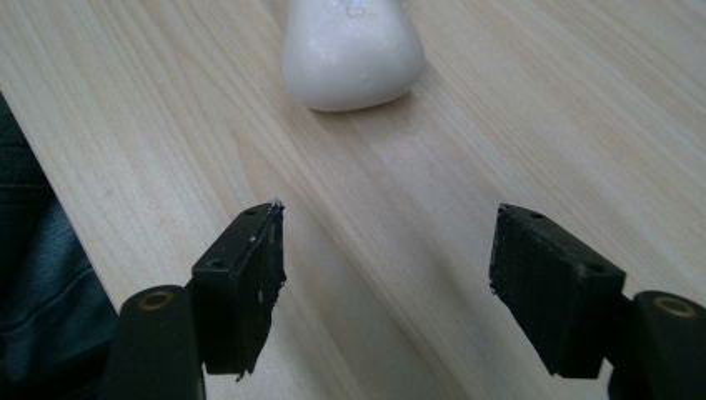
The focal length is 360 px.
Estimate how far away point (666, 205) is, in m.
0.138
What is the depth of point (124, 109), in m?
0.148
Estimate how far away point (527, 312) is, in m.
0.082
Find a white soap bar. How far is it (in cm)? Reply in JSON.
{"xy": [353, 50], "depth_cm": 11.7}
